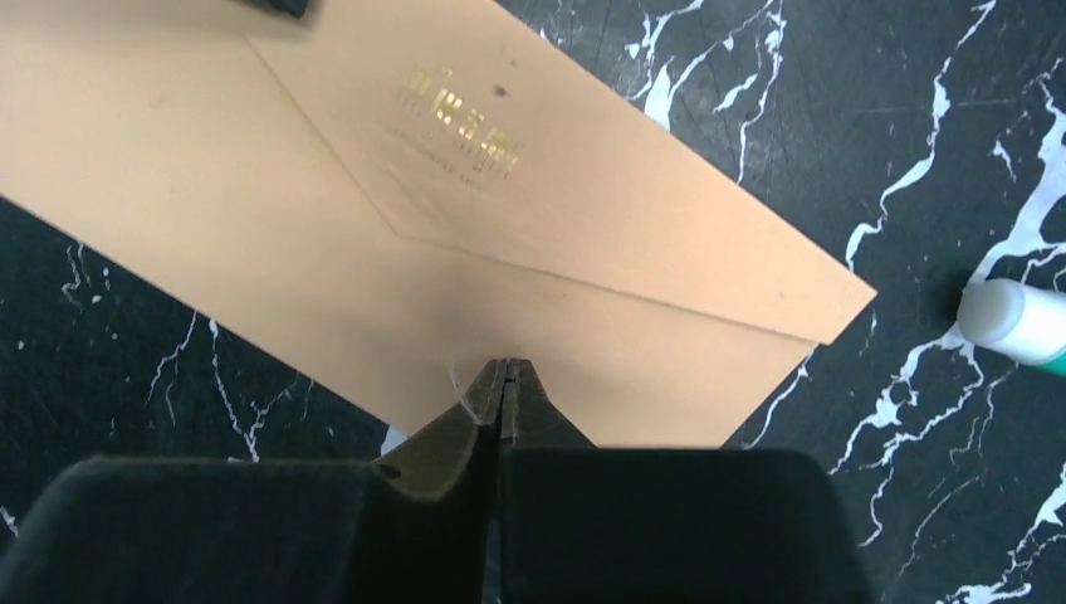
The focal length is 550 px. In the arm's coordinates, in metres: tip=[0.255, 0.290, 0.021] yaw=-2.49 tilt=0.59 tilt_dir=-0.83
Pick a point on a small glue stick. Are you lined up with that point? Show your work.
Small glue stick: pixel (1012, 315)
Spot straight below the gripper: (507, 364)
Error right in the picture: about 0.126 m
Error up in the picture: about 0.018 m
Picture right, in the arm's axes = (cos(yaw), sin(yaw)) = (cos(-2.49), sin(-2.49)) = (-0.795, -0.606)
Picture up, in the arm's axes = (-sin(yaw), cos(yaw)) = (0.606, -0.795)
Move = error right * picture right + error up * picture up = 0.126 * (-0.795, -0.606) + 0.018 * (0.606, -0.795) = (-0.089, -0.091) m
Target = tip + move = (0.255, 0.290) + (-0.089, -0.091) = (0.166, 0.199) m
Distance to move = sqrt((-0.089)^2 + (-0.091)^2) = 0.127 m
Lined up (within 0.02 m)? 0.127 >= 0.02, so no
